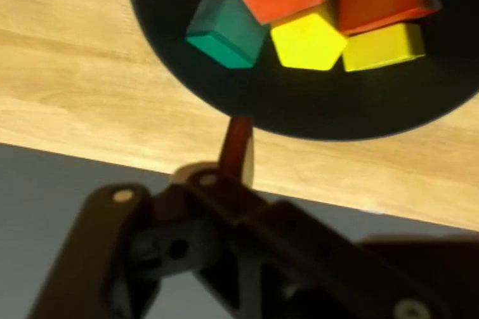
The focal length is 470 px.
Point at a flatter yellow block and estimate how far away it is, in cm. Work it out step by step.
Position in the image: (384, 47)
Endpoints: (342, 58), (421, 37)
Apparent span = √((421 - 342)² + (58 - 37)²) = 82 px
Actual span ≈ 4.3 cm
Depth = focal length × actual span / apparent span = 470 × 4.3 / 82 = 24.6 cm
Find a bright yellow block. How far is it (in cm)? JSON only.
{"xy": [309, 45], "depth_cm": 24.2}
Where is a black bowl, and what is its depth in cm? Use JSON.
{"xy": [329, 107], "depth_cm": 27.0}
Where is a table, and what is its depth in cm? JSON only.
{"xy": [18, 21], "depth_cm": 31.4}
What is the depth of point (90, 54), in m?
0.330
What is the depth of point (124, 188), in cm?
10.6
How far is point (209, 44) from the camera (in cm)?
23.8
